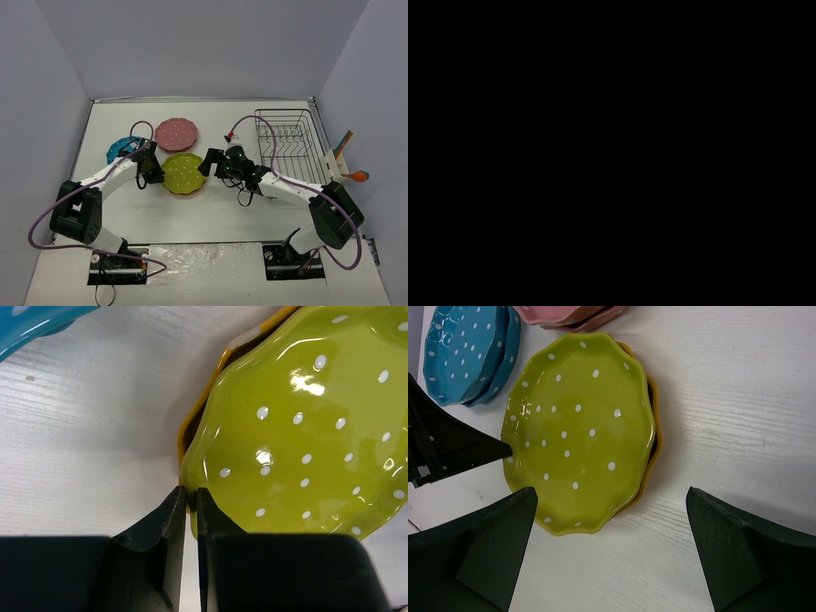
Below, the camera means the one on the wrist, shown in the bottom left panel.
Does aligning the hand with the yellow-green plate seen at column 306, row 433 involve moving right? (Y/N) Y.
how far ahead of the gripper tips is the yellow-green plate seen at column 306, row 433 along its axis
Use m. A rough figure will do. 0.03 metres.
